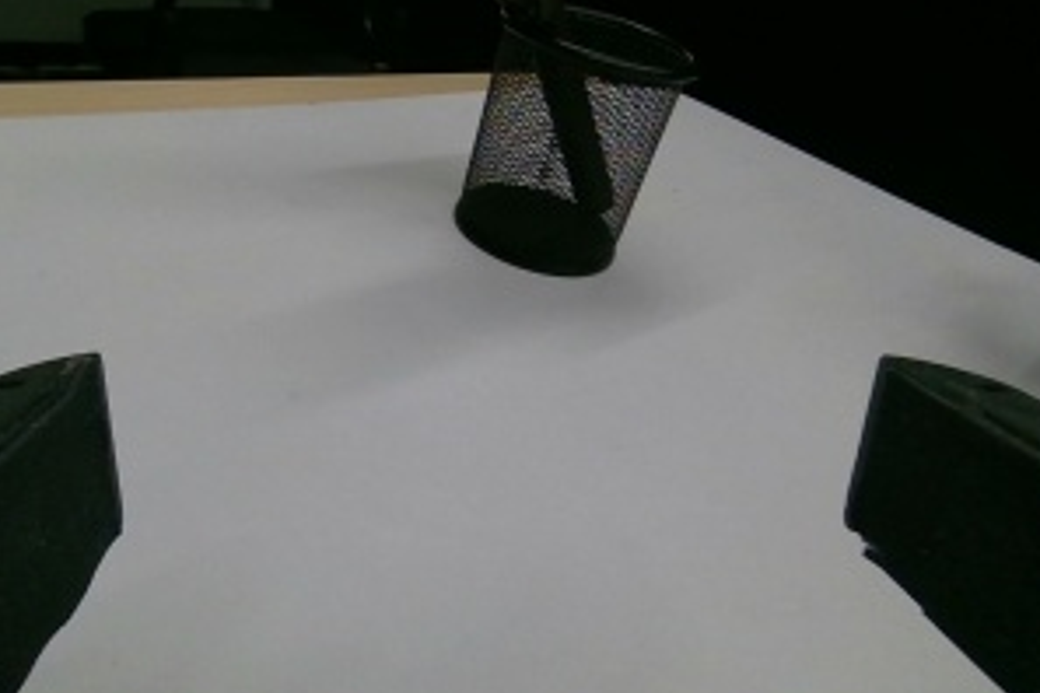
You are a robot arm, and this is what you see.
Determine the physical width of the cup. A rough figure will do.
7 cm
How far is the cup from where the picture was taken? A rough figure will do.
32 cm
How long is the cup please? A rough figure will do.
13 cm
